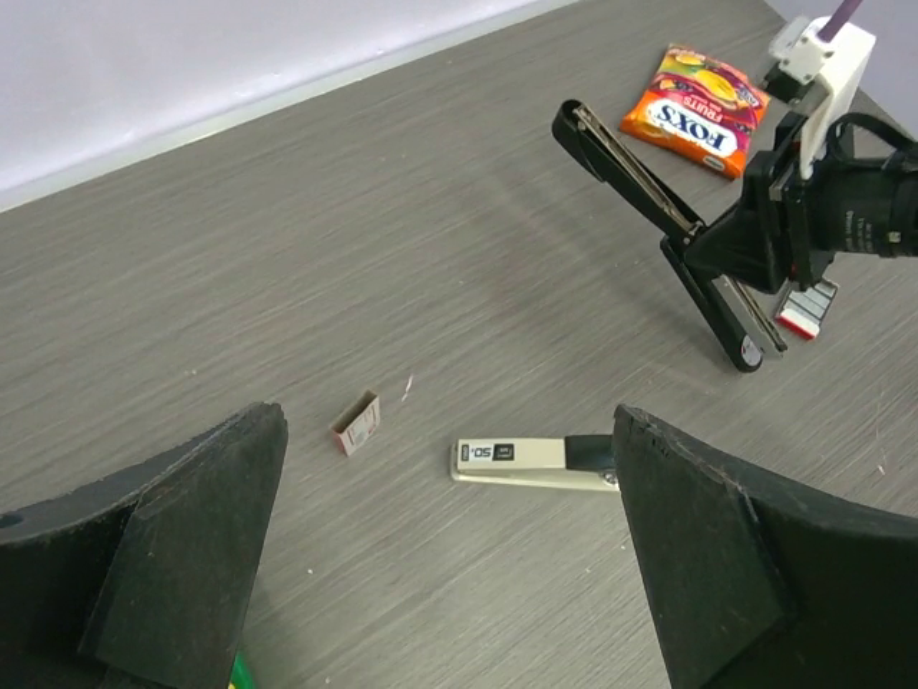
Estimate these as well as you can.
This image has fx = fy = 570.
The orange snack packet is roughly 12.3cm across.
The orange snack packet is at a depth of 59.6cm.
